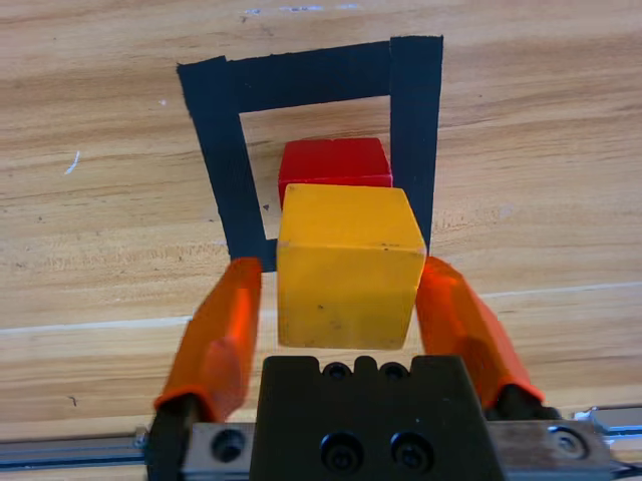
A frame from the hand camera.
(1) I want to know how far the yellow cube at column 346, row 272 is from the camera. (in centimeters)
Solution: 10.8 cm
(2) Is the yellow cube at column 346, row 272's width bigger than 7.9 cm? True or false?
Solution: False
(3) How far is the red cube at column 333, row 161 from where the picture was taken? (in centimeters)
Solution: 14.8 cm
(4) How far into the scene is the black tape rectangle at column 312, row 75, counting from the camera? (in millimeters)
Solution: 154 mm
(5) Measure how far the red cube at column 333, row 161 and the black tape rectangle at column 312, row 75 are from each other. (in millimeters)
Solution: 37 mm
